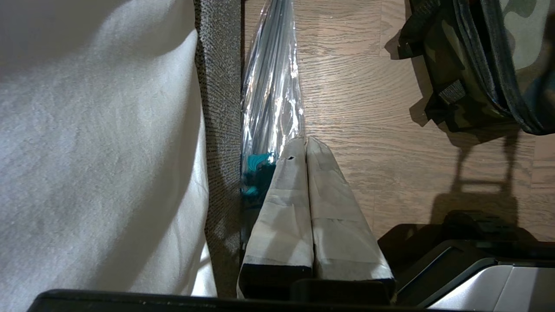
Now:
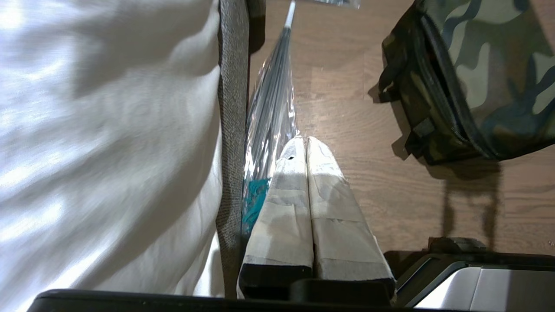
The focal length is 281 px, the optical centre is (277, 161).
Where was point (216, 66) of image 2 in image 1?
[191, 33]
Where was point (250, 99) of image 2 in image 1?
[247, 58]
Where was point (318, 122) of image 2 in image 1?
[326, 83]
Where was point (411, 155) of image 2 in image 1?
[431, 120]
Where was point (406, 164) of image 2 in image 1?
[425, 130]
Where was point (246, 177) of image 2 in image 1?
[244, 151]
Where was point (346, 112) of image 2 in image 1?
[359, 71]
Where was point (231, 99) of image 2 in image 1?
[218, 70]
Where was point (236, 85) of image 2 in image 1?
[225, 48]
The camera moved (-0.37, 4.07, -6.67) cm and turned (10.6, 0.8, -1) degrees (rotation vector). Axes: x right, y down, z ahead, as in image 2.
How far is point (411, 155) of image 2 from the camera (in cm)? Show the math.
In image 1: (431, 120)
Lens distortion: small
Without the rotation = (431, 120) rotated by (-10.6, -0.8, 1) degrees = (425, 175)
Parallax in y = 175 - 155 = 20 px
Pixels from centre = 175 - 161 = 14 px
Depth = (focal length × move down - pixels from centre × move ahead) / parallax = (281 × 4.07 - 14 × (-6.67)) / 20 = (1143.67 - (-93.38)) / 20 = 1237.05 / 20 = 61.9 cm
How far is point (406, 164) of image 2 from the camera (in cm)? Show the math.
In image 1: (425, 130)
Lens distortion: small
Without the rotation = (425, 130) rotated by (-10.6, -0.8, 1) degrees = (420, 185)
Parallax in y = 185 - 164 = 21 px
Pixels from centre = 185 - 161 = 24 px
Depth = (focal length × move down - pixels from centre × move ahead) / parallax = (281 × 4.07 - 24 × (-6.67)) / 21 = (1143.67 - (-160.08)) / 21 = 1303.75 / 21 = 62.1 cm
